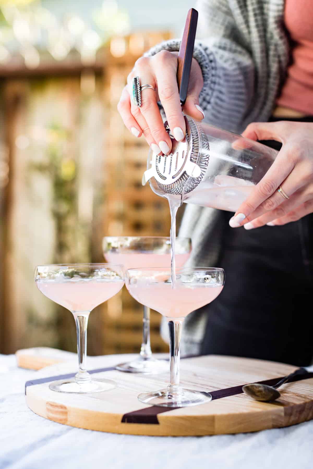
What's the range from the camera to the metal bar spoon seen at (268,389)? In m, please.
0.704 m from the camera.
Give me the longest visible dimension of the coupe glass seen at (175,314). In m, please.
That's around 0.135 m.
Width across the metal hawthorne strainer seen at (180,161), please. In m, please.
I'd estimate 0.073 m.
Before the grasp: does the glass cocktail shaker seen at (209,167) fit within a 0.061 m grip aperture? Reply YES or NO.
NO.
